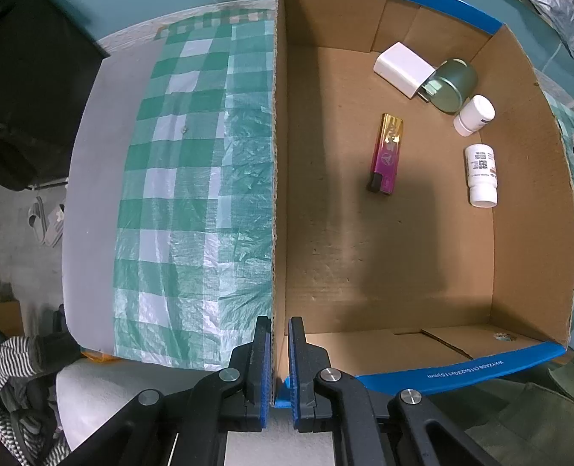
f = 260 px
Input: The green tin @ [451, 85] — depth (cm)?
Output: Approximately 18.6 cm.
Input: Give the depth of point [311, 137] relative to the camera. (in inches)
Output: That's 8.8 in.
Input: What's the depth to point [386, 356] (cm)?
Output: The camera is 15.1 cm from point [386, 356].
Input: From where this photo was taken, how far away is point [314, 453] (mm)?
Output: I'd estimate 438 mm.
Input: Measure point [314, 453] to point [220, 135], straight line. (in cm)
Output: Roughly 64.1 cm.
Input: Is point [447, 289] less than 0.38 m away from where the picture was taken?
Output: yes
